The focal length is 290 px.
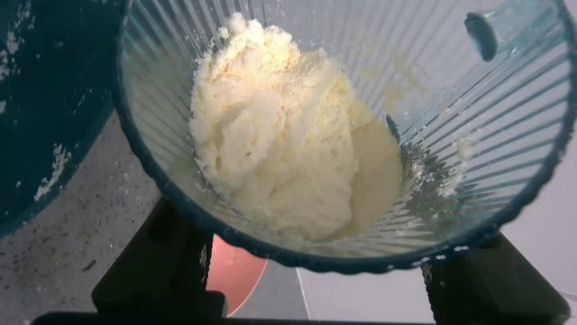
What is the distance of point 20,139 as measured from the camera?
13.6 cm

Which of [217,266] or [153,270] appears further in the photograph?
[217,266]

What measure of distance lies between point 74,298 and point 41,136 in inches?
6.14

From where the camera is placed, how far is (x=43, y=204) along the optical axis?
0.420 feet

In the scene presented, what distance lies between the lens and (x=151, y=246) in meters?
0.076

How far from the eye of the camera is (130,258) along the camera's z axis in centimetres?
7.3

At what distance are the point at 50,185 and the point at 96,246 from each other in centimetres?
13.2

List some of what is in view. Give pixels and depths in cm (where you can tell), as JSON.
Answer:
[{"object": "cup", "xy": [505, 135]}, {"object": "pink bowl", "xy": [229, 276], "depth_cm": 33.1}, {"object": "tray", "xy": [45, 90], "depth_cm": 14.8}]

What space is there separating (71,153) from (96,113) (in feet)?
0.073

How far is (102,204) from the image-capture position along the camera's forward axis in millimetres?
235

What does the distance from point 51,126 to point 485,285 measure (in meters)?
0.182

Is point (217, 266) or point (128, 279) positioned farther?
point (217, 266)

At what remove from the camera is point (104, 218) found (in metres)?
0.238

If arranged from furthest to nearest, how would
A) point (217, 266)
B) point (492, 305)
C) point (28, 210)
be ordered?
1. point (217, 266)
2. point (28, 210)
3. point (492, 305)

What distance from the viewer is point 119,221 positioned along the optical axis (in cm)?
25.1

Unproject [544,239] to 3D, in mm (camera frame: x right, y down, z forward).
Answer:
(414, 118, 464)

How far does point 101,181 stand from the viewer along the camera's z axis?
0.759ft

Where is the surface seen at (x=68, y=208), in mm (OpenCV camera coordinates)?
(-160, 31, 213)
